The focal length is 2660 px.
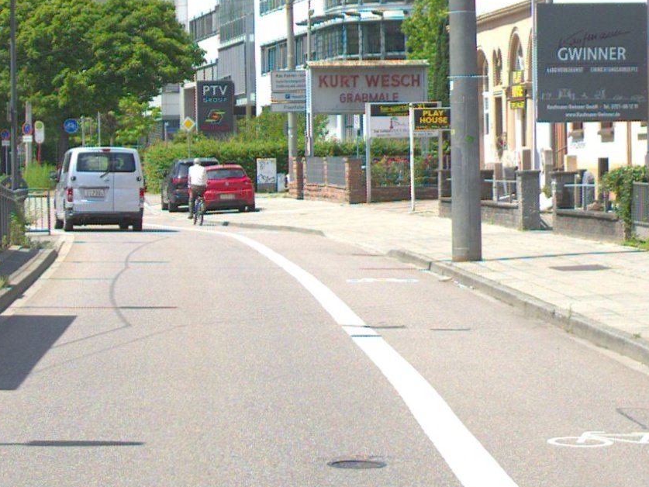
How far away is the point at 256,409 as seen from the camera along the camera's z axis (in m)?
15.7

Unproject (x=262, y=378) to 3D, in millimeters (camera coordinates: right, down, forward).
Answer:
(-415, 898, 17789)

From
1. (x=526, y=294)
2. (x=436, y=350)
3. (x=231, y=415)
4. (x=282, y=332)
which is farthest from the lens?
(x=526, y=294)

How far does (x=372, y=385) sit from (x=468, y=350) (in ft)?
9.01

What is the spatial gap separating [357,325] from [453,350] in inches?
129

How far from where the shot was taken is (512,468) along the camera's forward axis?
1287cm

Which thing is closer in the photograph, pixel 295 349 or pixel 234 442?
pixel 234 442

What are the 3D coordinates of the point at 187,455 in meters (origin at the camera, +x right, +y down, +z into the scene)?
(-0.69, 1.06, 13.39)

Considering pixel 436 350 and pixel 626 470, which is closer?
pixel 626 470

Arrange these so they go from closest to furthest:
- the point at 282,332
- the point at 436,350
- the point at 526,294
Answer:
the point at 436,350 < the point at 282,332 < the point at 526,294

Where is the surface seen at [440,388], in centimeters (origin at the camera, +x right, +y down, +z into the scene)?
(75, 93, 1721)

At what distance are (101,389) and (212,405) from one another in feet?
4.29

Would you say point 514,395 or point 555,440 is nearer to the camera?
point 555,440

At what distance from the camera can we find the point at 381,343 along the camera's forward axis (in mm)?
21008

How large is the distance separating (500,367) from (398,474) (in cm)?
623

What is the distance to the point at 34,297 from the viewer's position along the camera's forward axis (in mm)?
27562

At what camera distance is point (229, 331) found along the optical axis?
22472 millimetres

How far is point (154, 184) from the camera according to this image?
57.0m

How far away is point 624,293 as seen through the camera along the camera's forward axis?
26170mm

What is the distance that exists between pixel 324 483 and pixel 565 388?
510 centimetres

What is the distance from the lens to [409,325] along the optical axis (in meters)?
23.5

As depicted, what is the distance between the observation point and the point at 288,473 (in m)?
12.6

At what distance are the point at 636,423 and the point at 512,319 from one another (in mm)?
9284
